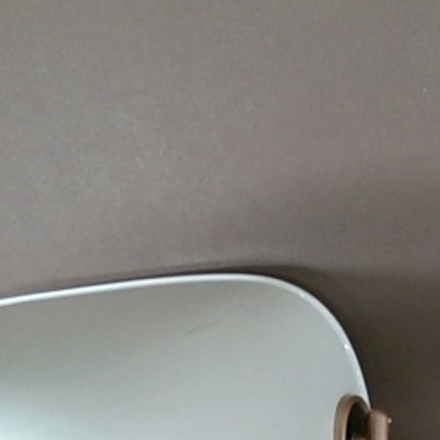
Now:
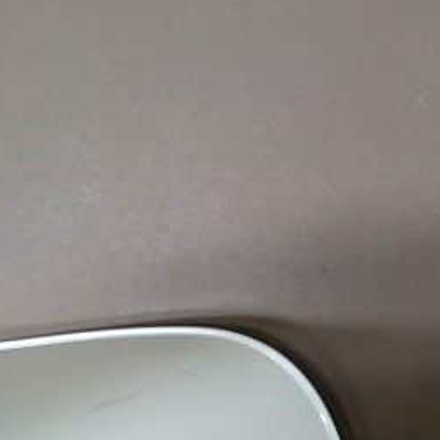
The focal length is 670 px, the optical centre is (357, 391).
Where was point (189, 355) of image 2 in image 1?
[246, 296]
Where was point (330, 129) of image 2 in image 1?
[350, 112]
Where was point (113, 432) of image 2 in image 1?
[212, 349]
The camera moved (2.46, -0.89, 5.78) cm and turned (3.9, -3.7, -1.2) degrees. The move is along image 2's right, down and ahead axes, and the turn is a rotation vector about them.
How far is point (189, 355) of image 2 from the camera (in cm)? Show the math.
Same point in image 1: (246, 296)
Lens distortion: small
Without the rotation = (246, 296) rotated by (-3.9, 3.7, 1.2) degrees = (292, 341)
Disparity in x = 292 - 189 = 103 px
Pixels from centre = 292 - 357 = -65 px
Depth = (focal length * move right - pixels from centre * move ahead) / disparity = (670 * 2.46 - (-65) * 5.78) / 103 = (1648.2 - (-375.7)) / 103 = 2023.9 / 103 = 19.6 cm
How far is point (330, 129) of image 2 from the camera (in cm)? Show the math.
Same point in image 1: (350, 112)
Lens distortion: small
Without the rotation = (350, 112) rotated by (-3.9, 3.7, 1.2) degrees = (398, 164)
Disparity in x = 398 - 330 = 68 px
Pixels from centre = 398 - 357 = 41 px
Depth = (focal length * move right - pixels from centre * move ahead) / disparity = (670 * 2.46 - 41 * 5.78) / 68 = (1648.2 - 236.98) / 68 = 1411.22 / 68 = 20.8 cm
